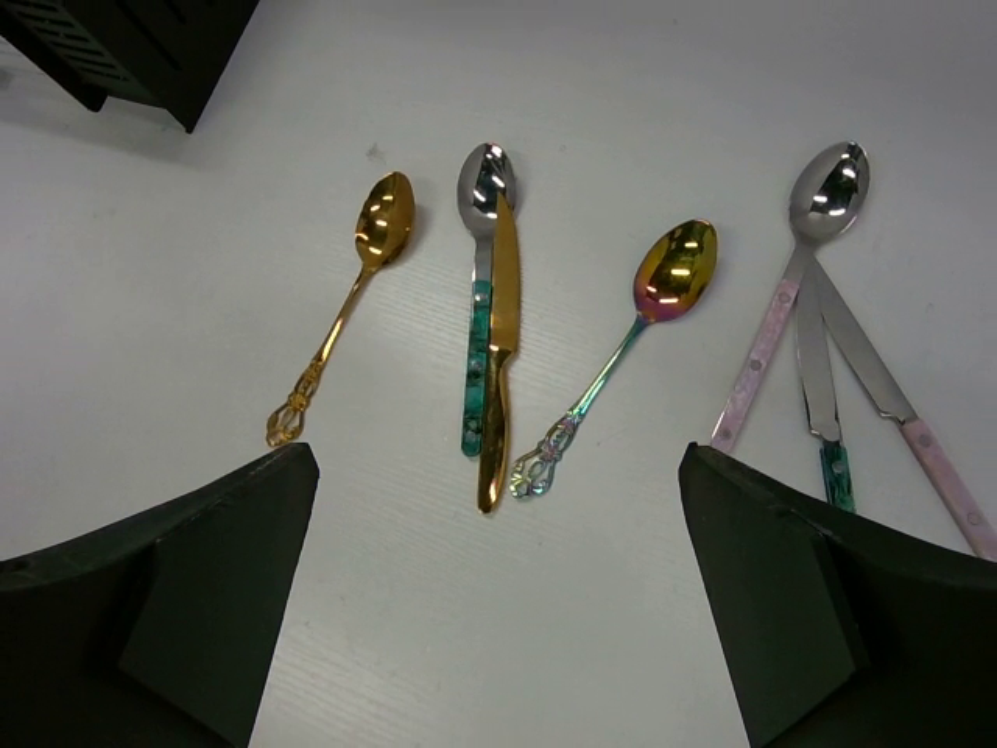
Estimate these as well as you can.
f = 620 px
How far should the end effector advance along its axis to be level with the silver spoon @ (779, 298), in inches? Roughly 7.9 in.
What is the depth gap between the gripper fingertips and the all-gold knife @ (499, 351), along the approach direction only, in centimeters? 18.8 cm ahead.
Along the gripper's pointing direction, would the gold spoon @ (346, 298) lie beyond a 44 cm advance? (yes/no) no
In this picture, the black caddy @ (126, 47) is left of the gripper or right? Going by the photo, left.
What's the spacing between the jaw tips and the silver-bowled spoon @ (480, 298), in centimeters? About 26.4 cm.
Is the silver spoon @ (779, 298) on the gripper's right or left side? Easy: right.
